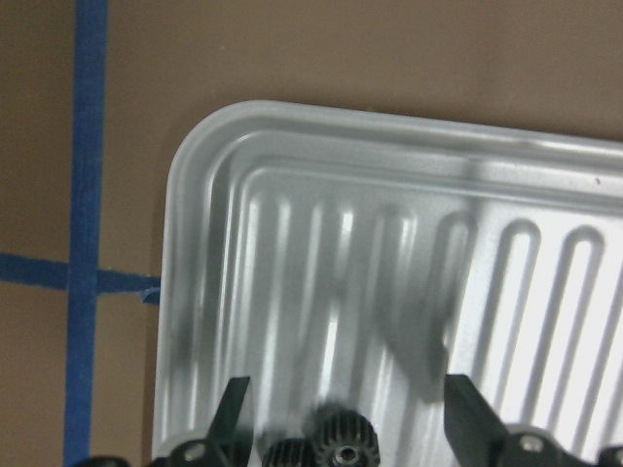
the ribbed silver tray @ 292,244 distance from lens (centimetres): 14.9
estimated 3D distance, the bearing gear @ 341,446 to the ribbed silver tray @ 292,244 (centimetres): 6.8
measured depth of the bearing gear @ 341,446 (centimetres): 14.9
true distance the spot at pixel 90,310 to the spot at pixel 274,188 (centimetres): 7.8
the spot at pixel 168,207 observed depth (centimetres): 13.9
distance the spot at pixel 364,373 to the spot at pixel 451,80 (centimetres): 10.0
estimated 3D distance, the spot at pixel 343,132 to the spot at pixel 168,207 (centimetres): 5.8
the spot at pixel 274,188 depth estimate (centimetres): 14.5
